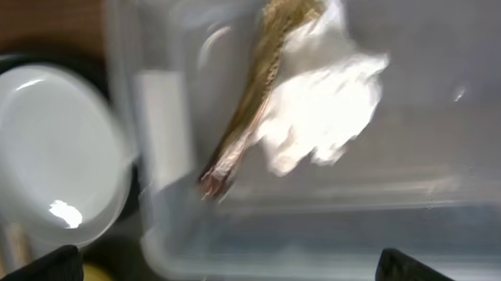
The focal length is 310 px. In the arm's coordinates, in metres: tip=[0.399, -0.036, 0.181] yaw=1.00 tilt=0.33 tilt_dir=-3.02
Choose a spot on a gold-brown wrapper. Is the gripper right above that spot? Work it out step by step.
Gold-brown wrapper: pixel (293, 8)
Where the gripper would land: (270, 159)
Gap right in the picture ≈ 0.014 m
Gap up in the picture ≈ 0.106 m
Picture right, in the arm's axes = (cos(yaw), sin(yaw)) = (cos(1.00), sin(1.00)) = (0.540, 0.841)
Picture up, in the arm's axes = (-sin(yaw), cos(yaw)) = (-0.841, 0.540)
Move = gap right * picture right + gap up * picture up = 0.014 * (0.540, 0.841) + 0.106 * (-0.841, 0.540) = (-0.082, 0.069) m
Target = tip + move = (0.399, -0.036) + (-0.082, 0.069) = (0.317, 0.033) m
Length of the move = sqrt((-0.082)^2 + 0.069^2) = 0.107 m
Lined up (within 0.02 m)? 0.107 >= 0.02, so no
